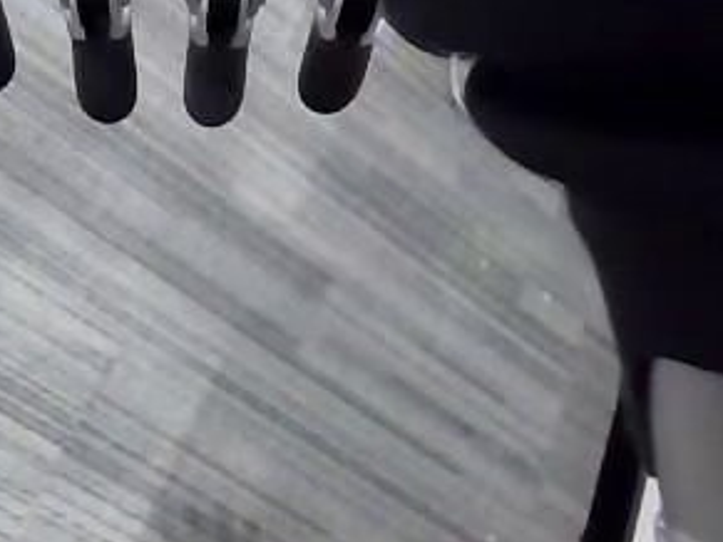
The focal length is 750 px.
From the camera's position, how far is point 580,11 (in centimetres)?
5.5

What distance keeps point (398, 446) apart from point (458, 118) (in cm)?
36.5

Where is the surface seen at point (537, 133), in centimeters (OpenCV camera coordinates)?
(1.5, -1.2, 6.7)

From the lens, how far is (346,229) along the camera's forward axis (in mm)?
754

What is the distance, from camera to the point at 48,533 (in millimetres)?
564

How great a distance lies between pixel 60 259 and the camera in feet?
1.950

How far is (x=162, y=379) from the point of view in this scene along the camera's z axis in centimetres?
63.2

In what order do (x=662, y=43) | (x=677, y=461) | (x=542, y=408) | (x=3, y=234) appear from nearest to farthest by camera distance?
(x=662, y=43), (x=677, y=461), (x=3, y=234), (x=542, y=408)

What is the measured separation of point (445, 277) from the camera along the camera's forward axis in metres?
0.812

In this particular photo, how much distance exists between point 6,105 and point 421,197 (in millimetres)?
428

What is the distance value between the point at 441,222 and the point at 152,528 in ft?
1.383

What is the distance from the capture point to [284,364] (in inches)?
27.42

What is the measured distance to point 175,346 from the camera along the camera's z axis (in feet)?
2.104

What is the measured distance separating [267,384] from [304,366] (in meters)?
0.042

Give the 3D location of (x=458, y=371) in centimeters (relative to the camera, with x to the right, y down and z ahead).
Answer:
(9.4, 10.1, 80.3)

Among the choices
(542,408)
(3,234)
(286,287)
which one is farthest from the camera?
(542,408)

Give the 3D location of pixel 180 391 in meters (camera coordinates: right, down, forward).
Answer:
(-0.158, 0.104, 0.639)

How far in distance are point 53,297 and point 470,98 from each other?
57.9cm

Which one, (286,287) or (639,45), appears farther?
(286,287)

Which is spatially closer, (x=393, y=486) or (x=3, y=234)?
(x=3, y=234)

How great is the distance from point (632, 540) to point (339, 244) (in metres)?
0.458

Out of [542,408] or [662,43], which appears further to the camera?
[542,408]

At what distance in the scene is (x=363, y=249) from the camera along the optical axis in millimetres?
762
